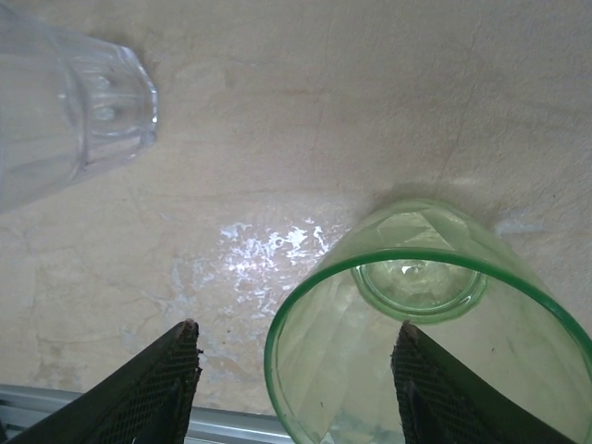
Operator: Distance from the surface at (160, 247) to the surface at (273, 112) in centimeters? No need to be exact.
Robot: 11 cm
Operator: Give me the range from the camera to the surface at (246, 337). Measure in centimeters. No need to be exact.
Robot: 22 cm
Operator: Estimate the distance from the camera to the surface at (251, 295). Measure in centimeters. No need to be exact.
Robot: 21 cm
